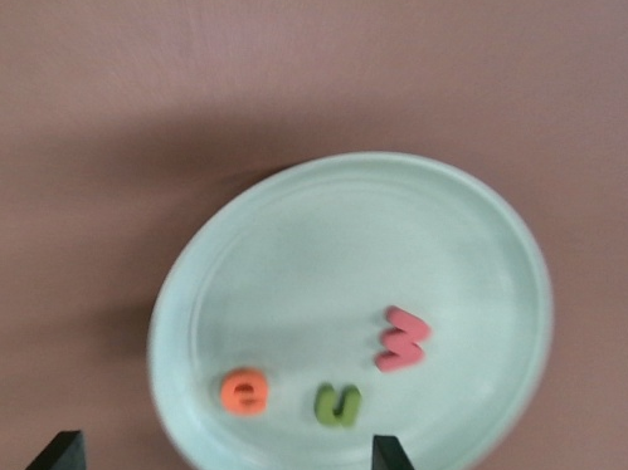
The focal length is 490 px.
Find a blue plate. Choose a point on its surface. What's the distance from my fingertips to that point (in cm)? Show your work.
Where the fingertips would meet: pixel (232, 444), depth ≈ 16.4 cm
Blue plate: pixel (282, 289), depth ≈ 24.6 cm
Ahead = object depth - fingertip depth = 24.6 - 16.4 = 8.2 cm
Right of the fingertips ≈ 2.0 cm
Down from the fingertips ≈ -4.8 cm
Total distance = √(ahead² + right² + down²) = √(8.2² + 2.0² + (-4.8)²) = 9.7 cm
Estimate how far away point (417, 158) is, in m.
0.211
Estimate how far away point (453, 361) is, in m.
0.267
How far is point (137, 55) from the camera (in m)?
0.209
